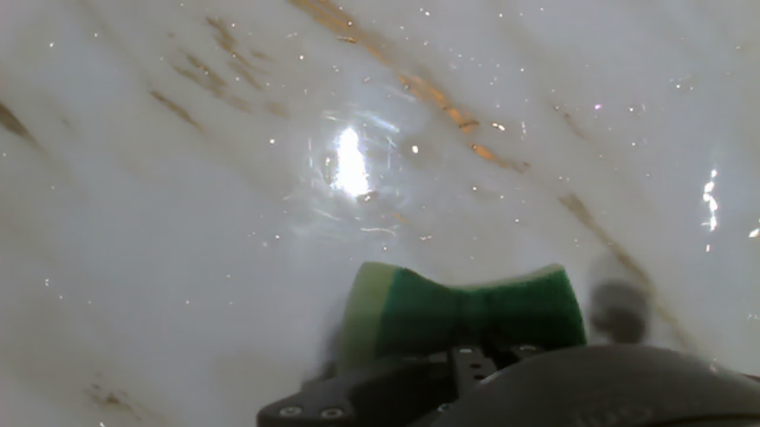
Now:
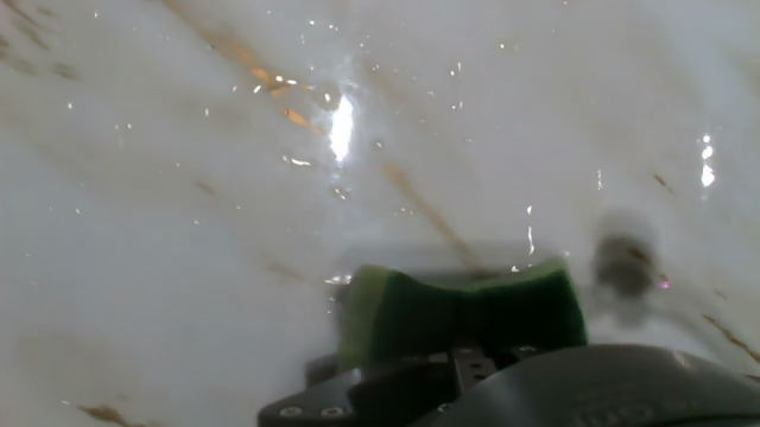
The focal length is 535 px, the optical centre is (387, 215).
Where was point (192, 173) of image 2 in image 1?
[387, 204]
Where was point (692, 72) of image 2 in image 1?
out of view
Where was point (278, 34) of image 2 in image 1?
[468, 76]
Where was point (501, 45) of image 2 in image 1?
[678, 85]
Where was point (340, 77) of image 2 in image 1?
[524, 116]
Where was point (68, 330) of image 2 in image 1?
[267, 350]
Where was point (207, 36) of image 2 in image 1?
[403, 77]
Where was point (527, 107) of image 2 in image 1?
[705, 144]
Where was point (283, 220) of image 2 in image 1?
[469, 249]
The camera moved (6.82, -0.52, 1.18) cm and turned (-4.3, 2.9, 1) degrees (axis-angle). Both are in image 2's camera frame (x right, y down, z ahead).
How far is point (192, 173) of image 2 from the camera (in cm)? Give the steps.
Match in image 1: (387, 204)
Lens distortion: small
With the camera's turn undone = (387, 204) rotated by (4.3, -2.9, -1) degrees = (359, 164)
Disparity in x = 359 - 192 = 167 px
Pixels from centre = 359 - 387 = -28 px
Depth = (focal length * move right - pixels from centre * move ahead) / disparity = (535 * 6.82 - (-28) * 1.18) / 167 = (3648.7 - (-33.04)) / 167 = 3681.74 / 167 = 22.0 cm
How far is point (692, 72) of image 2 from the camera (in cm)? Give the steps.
Match in image 1: out of view, so can't triangulate
Estimated depth: about 23.8 cm
